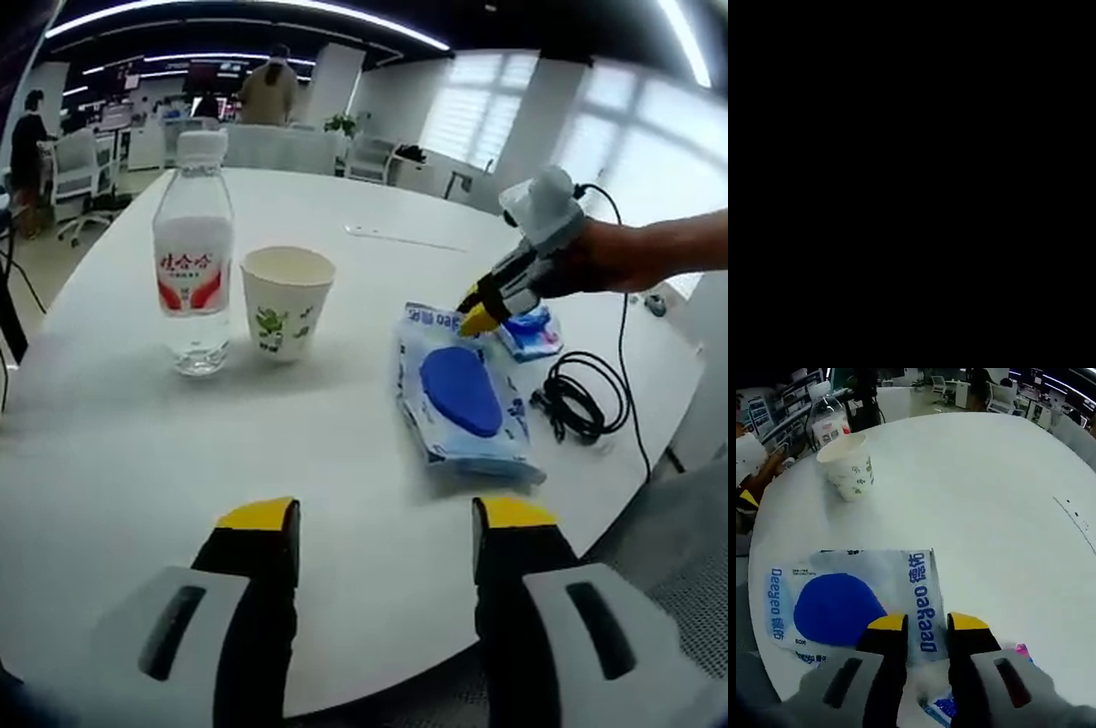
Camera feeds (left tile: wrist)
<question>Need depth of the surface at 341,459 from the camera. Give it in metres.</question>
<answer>0.212 metres</answer>
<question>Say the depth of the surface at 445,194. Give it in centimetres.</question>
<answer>313.5 centimetres</answer>
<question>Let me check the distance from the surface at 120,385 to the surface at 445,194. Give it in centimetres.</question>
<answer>365.7 centimetres</answer>
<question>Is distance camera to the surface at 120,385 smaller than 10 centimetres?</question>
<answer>nope</answer>
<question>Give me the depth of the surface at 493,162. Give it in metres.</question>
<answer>2.809 metres</answer>
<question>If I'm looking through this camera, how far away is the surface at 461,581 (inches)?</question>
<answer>6.3 inches</answer>
